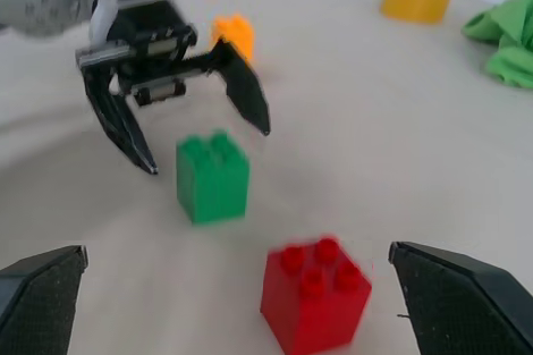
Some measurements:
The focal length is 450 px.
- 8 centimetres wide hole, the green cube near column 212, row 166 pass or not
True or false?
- true
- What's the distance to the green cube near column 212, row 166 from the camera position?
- 22.9 centimetres
